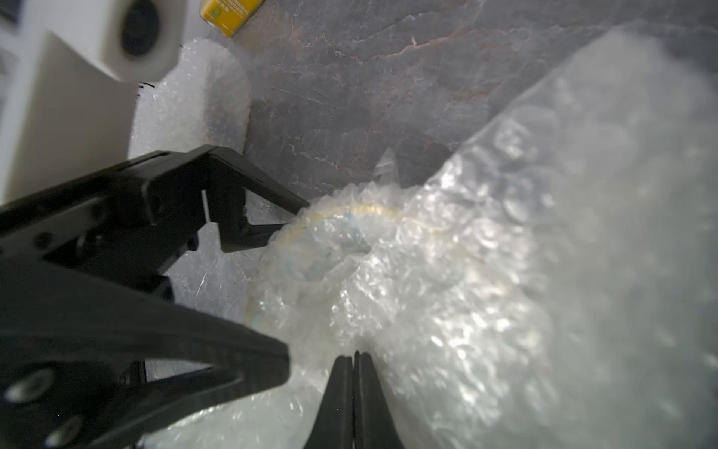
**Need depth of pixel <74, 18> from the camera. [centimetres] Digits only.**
6.4

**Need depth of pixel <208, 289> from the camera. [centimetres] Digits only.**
26.4

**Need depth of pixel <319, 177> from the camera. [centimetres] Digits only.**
19.2

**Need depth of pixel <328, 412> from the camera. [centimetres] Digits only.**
6.8

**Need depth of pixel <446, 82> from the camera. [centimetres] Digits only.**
14.3

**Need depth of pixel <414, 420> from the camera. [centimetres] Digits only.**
10.2

